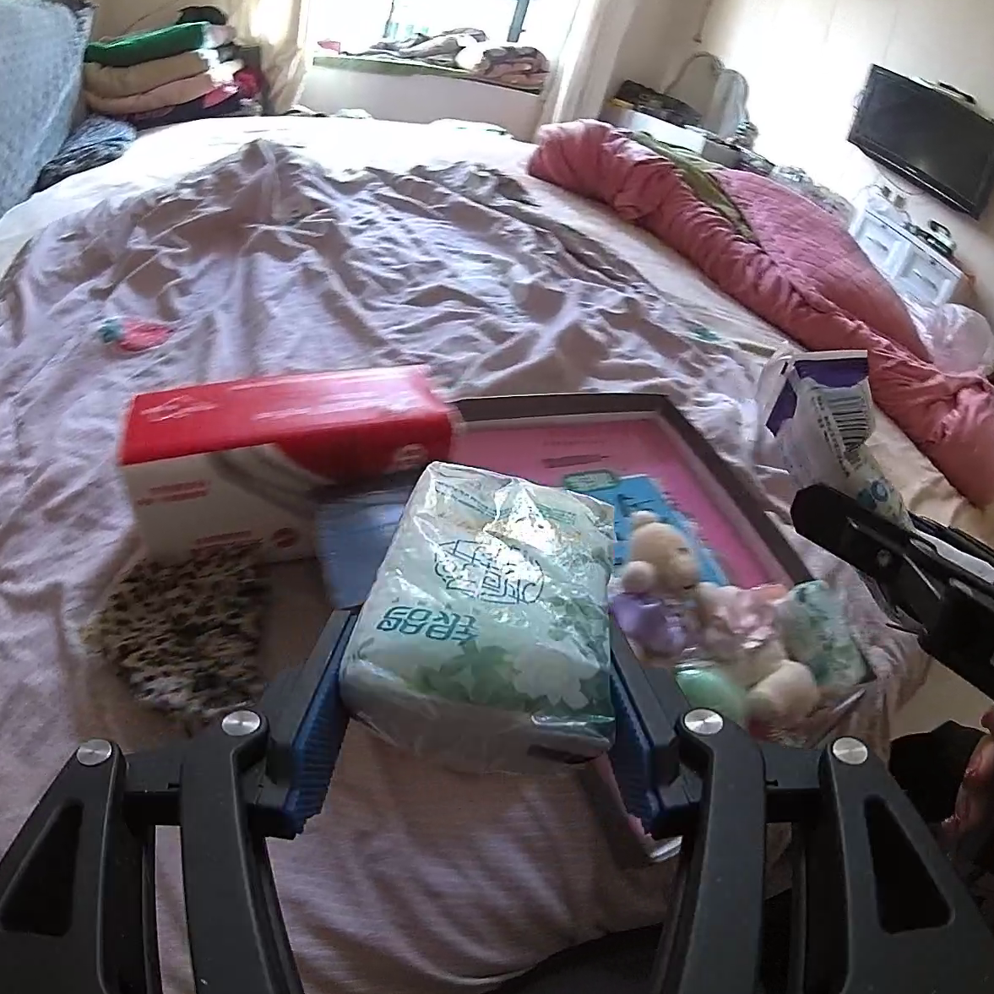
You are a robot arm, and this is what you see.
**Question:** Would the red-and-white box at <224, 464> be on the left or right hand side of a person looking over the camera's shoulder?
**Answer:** left

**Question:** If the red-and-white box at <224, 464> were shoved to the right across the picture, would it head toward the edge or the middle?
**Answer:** the middle

